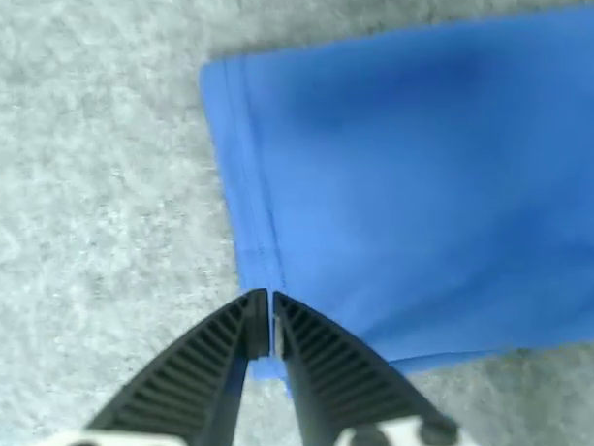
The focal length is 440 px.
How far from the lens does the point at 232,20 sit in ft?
0.582

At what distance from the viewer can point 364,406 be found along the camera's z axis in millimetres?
85

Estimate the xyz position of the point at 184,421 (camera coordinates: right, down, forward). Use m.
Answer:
(-0.021, 0.037, 0.081)

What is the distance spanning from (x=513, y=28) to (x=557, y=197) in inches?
2.84

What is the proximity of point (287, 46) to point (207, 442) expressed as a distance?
150 millimetres

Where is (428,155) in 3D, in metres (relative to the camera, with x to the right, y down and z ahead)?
(0.056, -0.029, 0.186)

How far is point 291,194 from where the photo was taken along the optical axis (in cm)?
19.1

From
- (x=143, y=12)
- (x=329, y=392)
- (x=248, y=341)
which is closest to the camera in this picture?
(x=329, y=392)

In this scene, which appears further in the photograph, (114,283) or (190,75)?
(114,283)

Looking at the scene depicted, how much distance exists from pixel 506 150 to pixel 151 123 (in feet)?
0.494

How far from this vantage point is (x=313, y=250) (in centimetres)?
19.6

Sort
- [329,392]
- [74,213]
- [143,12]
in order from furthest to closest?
[74,213] → [143,12] → [329,392]

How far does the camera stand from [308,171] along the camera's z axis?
7.44 inches

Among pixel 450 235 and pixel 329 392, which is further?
pixel 450 235

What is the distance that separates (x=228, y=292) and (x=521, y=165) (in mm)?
141

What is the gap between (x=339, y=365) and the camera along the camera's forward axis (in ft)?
0.323

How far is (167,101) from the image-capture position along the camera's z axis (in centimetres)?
18.5

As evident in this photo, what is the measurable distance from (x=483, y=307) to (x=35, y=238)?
0.684ft

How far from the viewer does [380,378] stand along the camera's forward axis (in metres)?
0.092

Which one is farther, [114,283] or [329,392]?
[114,283]

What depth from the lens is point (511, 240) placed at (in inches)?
7.63

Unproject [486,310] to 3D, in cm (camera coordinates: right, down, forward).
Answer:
(8.7, 4.0, 20.1)

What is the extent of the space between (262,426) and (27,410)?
123 millimetres
